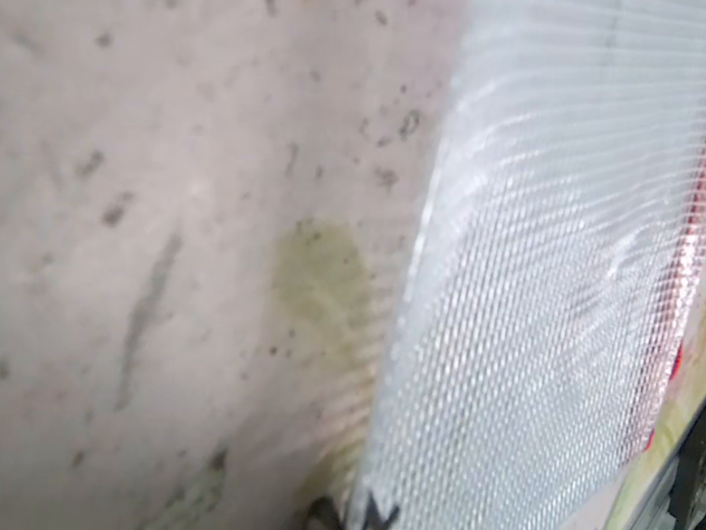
i need the depth for the surface at (151, 195)
In mm, please. Answer in JSON.
=> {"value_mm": 58}
i need the depth for the surface at (330, 378)
In mm, please. Answer in JSON.
=> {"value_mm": 88}
i need the depth for the surface at (330, 261)
In mm, please. Answer in JSON.
=> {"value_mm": 79}
i need the depth for the surface at (356, 325)
In mm, please. Answer in JSON.
=> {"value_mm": 88}
i need the depth for the surface at (267, 237)
In mm, please. Answer in JSON.
=> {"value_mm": 70}
